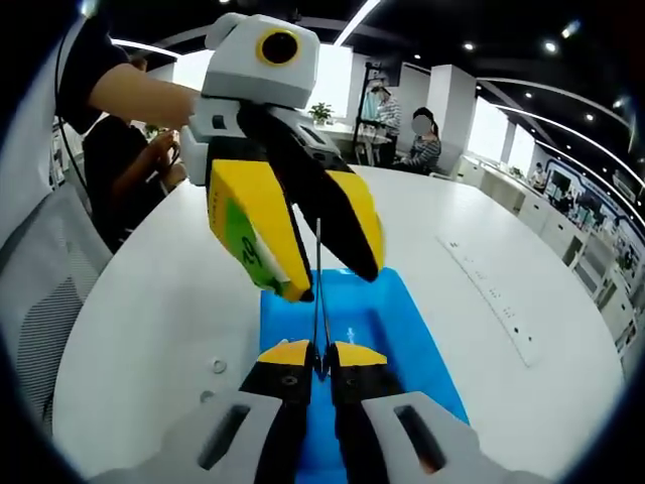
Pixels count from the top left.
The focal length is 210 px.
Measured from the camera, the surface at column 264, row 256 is 6.6 cm away.
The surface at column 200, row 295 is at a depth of 20.3 cm.
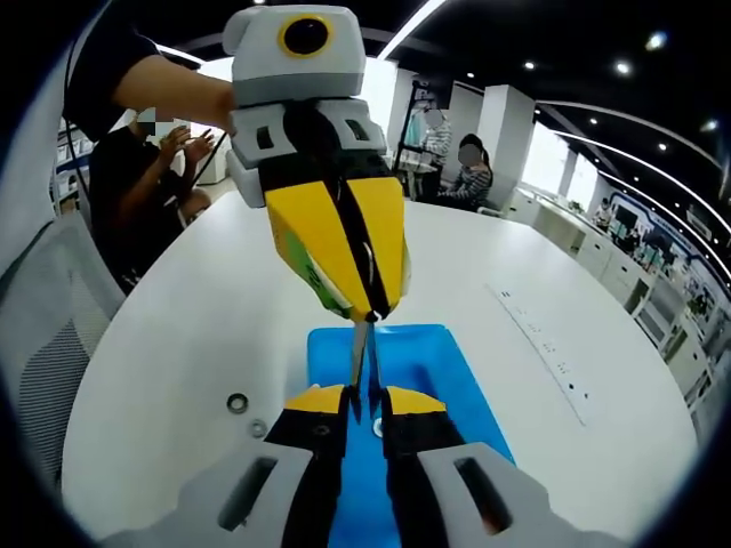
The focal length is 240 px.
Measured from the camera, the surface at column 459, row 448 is 5.6 cm away.
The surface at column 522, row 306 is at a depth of 34.6 cm.
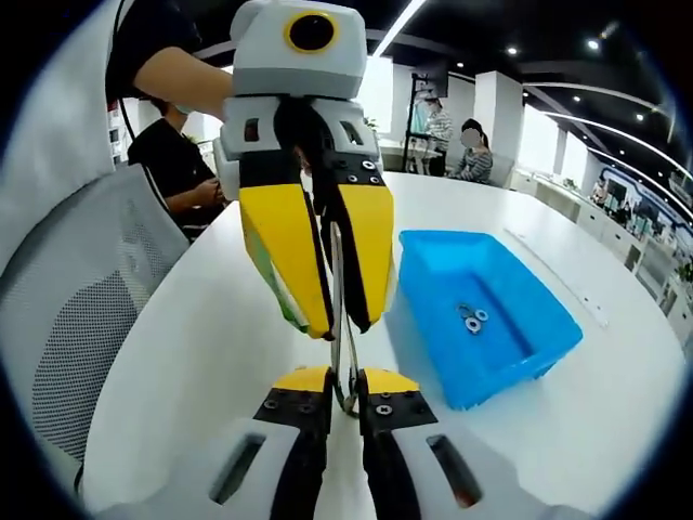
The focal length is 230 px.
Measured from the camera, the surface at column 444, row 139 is 171.1 cm away.
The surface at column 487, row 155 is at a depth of 164.2 cm.
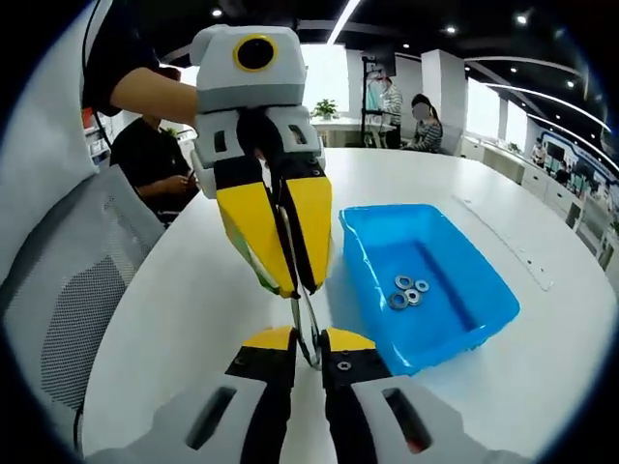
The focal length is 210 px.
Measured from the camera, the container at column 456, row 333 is 13.1 cm away.
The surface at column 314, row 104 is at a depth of 365.3 cm.
